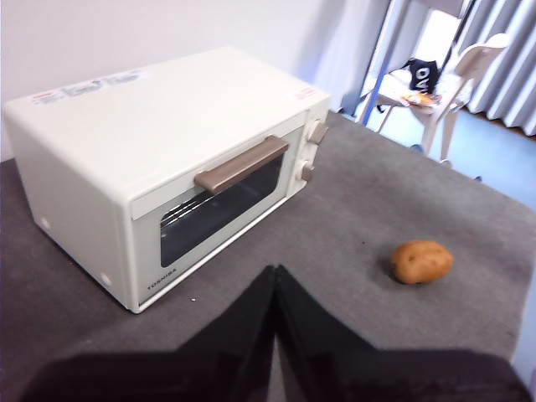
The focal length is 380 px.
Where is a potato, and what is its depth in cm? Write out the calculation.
Location: (420, 260)
Edge pixels: (394, 263), (452, 257)
Size in the image = sqrt((452 - 394)^2 + (263 - 257)^2) = 58 px
True size: about 8.8 cm
Distance from the camera = focal length * true size / size in the image = 380 * 8.8 / 58 = 57.7 cm
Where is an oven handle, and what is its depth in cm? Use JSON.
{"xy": [216, 179], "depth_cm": 38.5}
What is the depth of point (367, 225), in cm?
66.5
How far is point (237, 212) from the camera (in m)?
0.52
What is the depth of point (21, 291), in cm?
46.3
